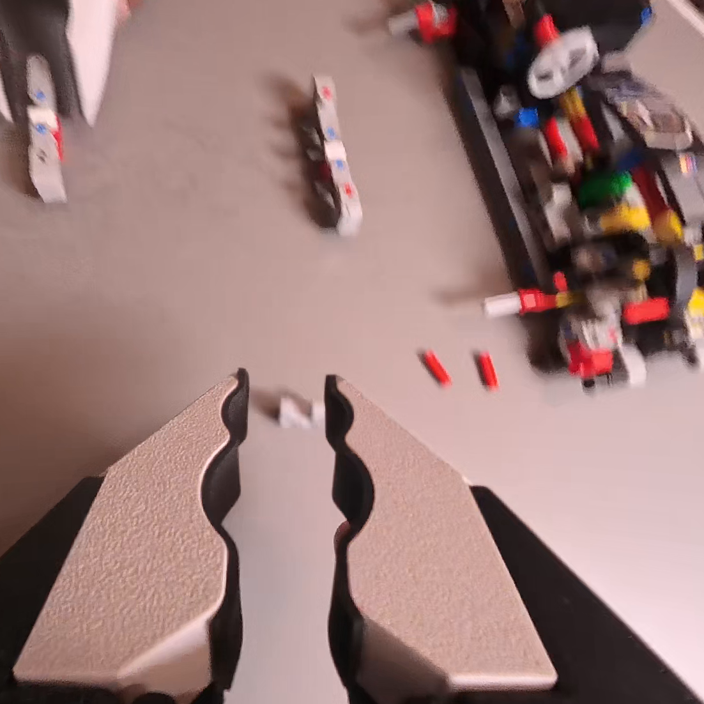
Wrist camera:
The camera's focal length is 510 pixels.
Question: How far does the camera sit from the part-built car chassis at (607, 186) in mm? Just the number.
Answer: 240

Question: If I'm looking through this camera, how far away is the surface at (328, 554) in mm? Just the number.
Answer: 185

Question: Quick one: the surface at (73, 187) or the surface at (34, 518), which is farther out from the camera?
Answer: surface at (73, 187)

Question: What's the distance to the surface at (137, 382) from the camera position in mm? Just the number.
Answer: 194

